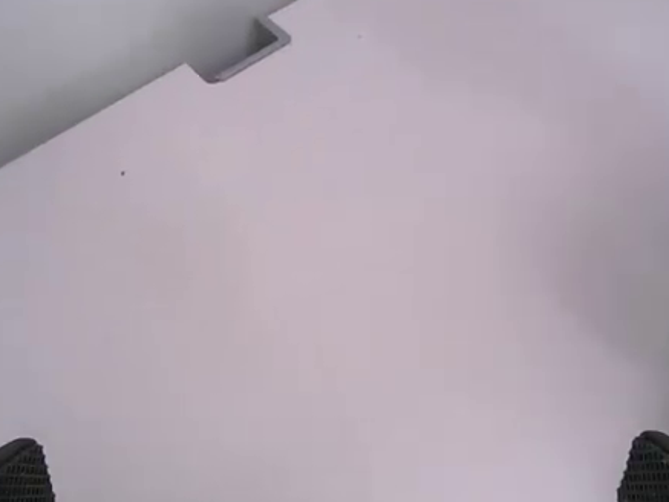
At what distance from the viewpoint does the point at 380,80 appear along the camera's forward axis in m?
0.376

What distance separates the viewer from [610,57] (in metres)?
0.384

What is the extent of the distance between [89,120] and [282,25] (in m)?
0.142

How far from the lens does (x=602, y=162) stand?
0.340m

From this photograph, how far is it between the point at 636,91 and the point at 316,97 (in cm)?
19.8

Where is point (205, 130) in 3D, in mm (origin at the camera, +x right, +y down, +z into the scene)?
(-77, -72, 358)

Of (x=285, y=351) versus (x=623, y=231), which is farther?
(x=623, y=231)

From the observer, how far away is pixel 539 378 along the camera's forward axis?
10.86 inches

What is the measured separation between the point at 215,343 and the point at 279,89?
0.171 metres

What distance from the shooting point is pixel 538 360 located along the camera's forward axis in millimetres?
281

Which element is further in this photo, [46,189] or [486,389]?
[46,189]

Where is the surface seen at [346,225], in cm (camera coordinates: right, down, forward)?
(0.7, -1.4, 32.1)

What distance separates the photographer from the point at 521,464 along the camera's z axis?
0.843 feet

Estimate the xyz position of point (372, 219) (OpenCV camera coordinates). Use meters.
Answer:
(0.021, -0.017, 0.323)

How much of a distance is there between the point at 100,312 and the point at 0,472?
22.8 centimetres

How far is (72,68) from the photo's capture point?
362 millimetres

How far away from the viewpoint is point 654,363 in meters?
0.279

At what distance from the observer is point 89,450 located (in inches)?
10.35

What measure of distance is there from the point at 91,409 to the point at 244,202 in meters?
0.130

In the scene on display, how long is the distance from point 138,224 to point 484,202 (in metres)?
0.189

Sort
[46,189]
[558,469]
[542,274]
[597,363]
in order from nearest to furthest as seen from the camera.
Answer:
[558,469], [597,363], [542,274], [46,189]

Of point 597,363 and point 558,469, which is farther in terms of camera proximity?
point 597,363

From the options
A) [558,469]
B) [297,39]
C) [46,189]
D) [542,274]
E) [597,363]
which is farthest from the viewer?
[297,39]
